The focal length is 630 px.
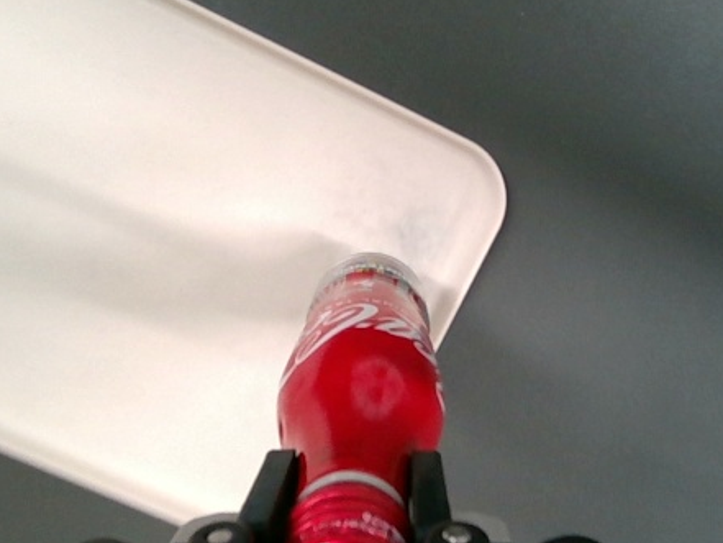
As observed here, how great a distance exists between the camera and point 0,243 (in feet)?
1.15

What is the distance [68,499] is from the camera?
37.8cm

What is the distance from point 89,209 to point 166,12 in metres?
0.11

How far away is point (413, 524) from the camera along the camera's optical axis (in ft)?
0.38

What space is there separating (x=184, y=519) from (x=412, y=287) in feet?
0.76

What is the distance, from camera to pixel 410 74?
33.5 cm

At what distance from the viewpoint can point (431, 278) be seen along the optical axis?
35.5 centimetres

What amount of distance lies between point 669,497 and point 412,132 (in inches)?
10.74

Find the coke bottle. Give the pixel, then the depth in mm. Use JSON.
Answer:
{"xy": [359, 392], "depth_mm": 153}

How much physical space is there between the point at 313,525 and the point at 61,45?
309 mm

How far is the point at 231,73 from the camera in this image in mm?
334

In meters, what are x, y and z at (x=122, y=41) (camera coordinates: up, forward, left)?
(0.120, 0.331, 0.124)

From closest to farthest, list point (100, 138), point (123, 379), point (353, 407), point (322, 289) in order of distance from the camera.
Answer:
1. point (353, 407)
2. point (322, 289)
3. point (100, 138)
4. point (123, 379)

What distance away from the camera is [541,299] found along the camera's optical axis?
0.36 meters

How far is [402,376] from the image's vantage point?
16.2 centimetres

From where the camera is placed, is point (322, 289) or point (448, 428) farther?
point (448, 428)

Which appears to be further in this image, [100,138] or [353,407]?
[100,138]

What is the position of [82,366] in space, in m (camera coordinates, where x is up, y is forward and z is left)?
(-0.054, 0.362, 0.158)
